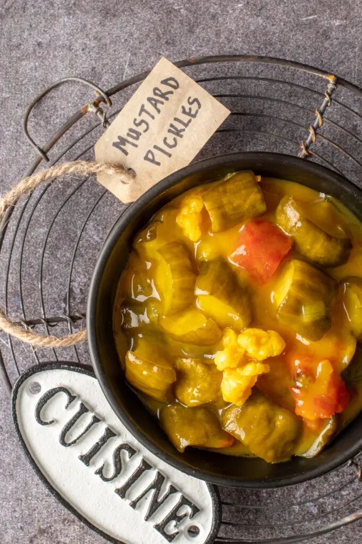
Prompt: What's the 3D distance the brown paper tag seen at 159,129 to the red tomato piece seen at 261,248?
Response: Around 8.7 centimeters.

Prompt: Measure how much further back the brown paper tag seen at 159,129 is relative to the pickled cucumber chunk seen at 305,299.
Response: 5.2 centimeters farther.

Prompt: Depth to the red tomato piece seen at 261,248, please.
Response: The camera is 34.4 centimeters from the red tomato piece seen at 261,248.

Prompt: If I'm looking through this camera, how far away is the cauliflower floret seen at 261,343?
Response: The camera is 34.1 centimeters from the cauliflower floret seen at 261,343.

